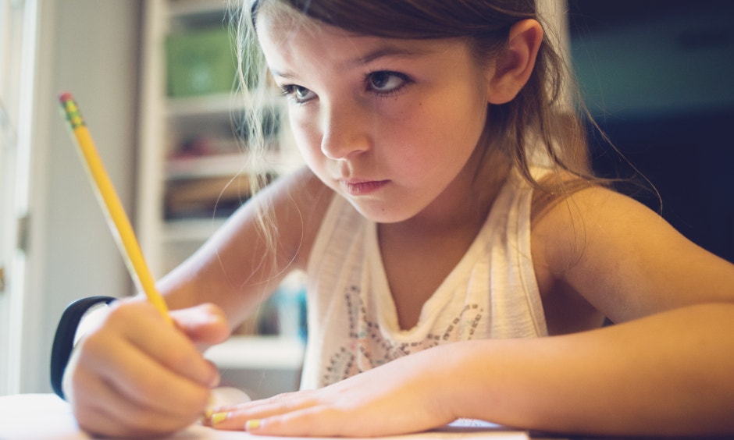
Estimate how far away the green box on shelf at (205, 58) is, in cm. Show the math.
Edge pixels: (165, 62), (236, 62)
True size ≈ 21.8 cm
Size in the image = 236 - 165 = 71 px
Focal length ≈ 560 px
Distance = focal length · true size / size in the image = 560 · 21.8 / 71 = 171.9 cm
